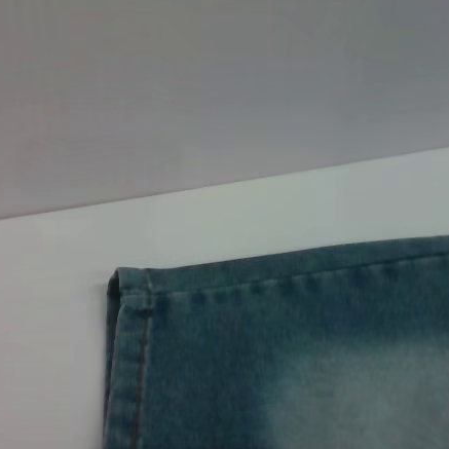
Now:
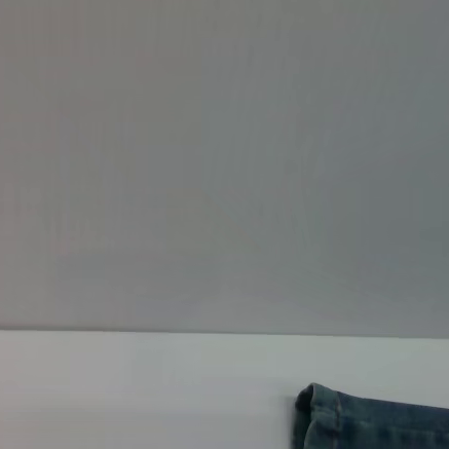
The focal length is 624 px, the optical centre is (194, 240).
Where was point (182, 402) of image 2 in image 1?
[60, 294]
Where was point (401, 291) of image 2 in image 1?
[267, 141]
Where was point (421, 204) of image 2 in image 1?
[262, 46]
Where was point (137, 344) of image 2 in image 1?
[8, 245]
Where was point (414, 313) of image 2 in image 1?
[287, 162]
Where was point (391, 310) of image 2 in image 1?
[264, 163]
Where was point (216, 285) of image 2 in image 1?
[73, 170]
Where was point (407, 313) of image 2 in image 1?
[280, 163]
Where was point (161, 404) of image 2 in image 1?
[39, 300]
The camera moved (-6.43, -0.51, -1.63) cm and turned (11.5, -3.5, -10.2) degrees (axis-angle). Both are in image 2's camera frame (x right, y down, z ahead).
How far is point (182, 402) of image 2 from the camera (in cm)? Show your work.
Match in image 1: (60, 294)
Lens distortion: small
Without the rotation = (60, 294) rotated by (-11.5, 3.5, 10.2) degrees = (77, 400)
Parallax in x = 77 - 182 = -105 px
Pixels from centre = 77 - 194 = -117 px
Depth = (focal length * move right - pixels from centre * move ahead) / parallax = (624 * (-6.43) - (-117) * (-1.63)) / (-105) = (-4012.32 - 190.71) / (-105) = -4203.03 / (-105) = 40.0 cm
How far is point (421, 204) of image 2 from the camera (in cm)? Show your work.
Match in image 1: (262, 46)
Lens distortion: small
Without the rotation = (262, 46) rotated by (-11.5, 3.5, 10.2) degrees = (319, 193)
Parallax in x = 319 - 421 = -102 px
Pixels from centre = 319 - 194 = 125 px
Depth = (focal length * move right - pixels from centre * move ahead) / parallax = (624 * (-6.43) - 125 * (-1.63)) / (-102) = (-4012.32 - (-203.75)) / (-102) = -3808.57 / (-102) = 37.3 cm
